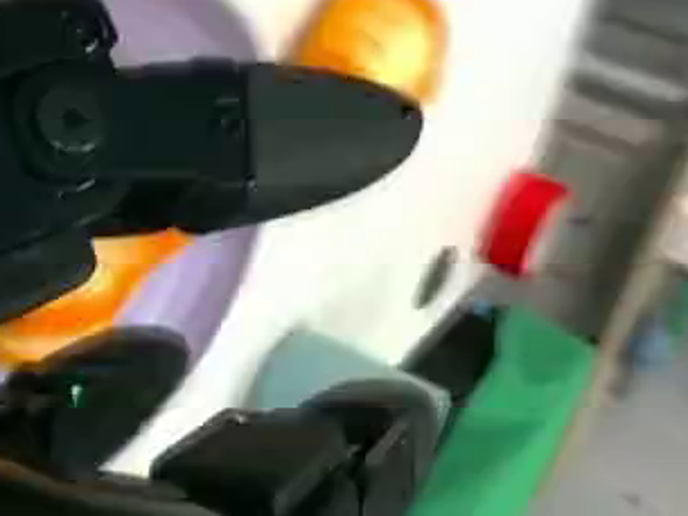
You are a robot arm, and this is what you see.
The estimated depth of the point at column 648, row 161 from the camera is 71.0 in.
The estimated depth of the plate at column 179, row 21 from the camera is 11.5 in.
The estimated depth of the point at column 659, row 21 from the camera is 69.9 in.
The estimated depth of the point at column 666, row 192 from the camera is 71.1 in.
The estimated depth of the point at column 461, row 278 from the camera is 31.7 in.
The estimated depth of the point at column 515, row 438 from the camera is 40.4 in.
